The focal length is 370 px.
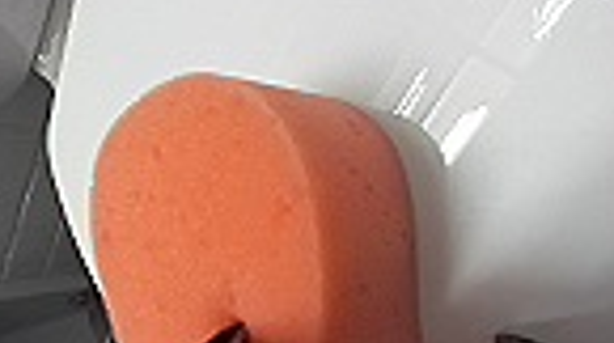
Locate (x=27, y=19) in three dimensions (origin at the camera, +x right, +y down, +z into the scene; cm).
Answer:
(-29.4, -16.0, 39.0)

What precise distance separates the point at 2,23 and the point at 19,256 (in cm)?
58.0

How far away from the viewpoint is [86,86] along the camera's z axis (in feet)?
0.99

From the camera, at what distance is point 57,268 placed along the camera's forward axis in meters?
0.85

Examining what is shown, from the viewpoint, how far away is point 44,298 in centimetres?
84.1

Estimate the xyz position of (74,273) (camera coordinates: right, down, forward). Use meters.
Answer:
(-0.574, 0.251, 0.902)

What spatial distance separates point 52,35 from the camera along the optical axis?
1.340 ft

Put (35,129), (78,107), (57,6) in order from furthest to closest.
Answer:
(35,129), (57,6), (78,107)

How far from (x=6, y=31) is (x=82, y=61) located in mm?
164

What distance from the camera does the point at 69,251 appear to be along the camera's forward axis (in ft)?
2.79

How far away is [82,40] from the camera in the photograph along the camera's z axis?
302 millimetres

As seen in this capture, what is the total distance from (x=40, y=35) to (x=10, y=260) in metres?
0.57

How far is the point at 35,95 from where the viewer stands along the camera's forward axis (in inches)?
23.75

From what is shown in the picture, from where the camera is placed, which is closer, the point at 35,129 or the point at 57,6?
the point at 57,6

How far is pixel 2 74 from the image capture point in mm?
417

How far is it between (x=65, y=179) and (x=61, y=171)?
0.034 ft

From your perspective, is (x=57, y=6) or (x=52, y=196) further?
(x=52, y=196)
